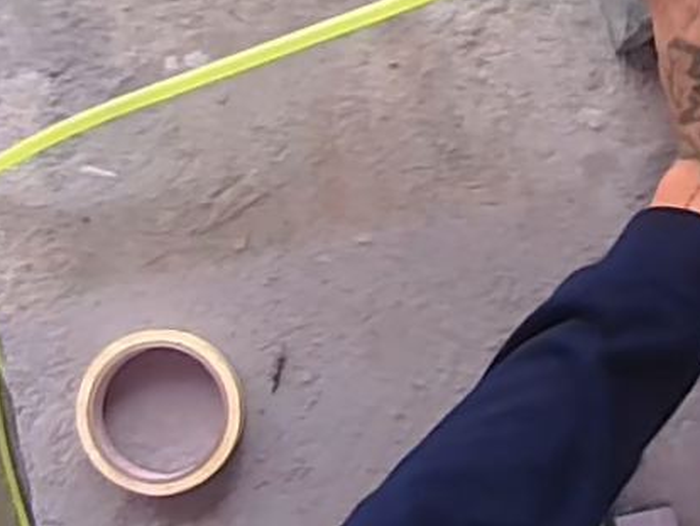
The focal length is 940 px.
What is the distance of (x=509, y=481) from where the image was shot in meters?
0.351

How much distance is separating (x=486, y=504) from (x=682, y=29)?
0.684ft

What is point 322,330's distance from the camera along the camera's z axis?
56.2 cm

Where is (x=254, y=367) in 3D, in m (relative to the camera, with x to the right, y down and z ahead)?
(-0.058, 0.063, 0.561)

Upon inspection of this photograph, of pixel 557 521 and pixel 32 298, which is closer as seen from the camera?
pixel 557 521

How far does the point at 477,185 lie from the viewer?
56.8 cm

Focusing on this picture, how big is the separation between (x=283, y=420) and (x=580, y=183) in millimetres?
227

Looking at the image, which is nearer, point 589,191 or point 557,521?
point 557,521

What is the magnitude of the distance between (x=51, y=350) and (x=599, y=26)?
1.251 feet

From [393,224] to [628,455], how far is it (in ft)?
0.738

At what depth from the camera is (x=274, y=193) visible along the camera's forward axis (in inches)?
22.31

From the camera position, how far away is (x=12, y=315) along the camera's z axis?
566mm

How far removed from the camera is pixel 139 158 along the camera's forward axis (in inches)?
22.36

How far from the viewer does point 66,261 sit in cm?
56.9

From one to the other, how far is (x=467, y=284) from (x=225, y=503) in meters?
0.195

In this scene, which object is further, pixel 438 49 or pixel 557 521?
pixel 438 49

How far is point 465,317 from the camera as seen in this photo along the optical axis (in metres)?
0.570

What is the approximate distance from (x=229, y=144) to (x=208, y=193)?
32 mm

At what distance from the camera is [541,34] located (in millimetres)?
574

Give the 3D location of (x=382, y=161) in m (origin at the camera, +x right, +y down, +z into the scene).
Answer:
(0.019, -0.060, 0.567)

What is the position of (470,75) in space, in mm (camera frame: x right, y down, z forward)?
(72, -112, 573)
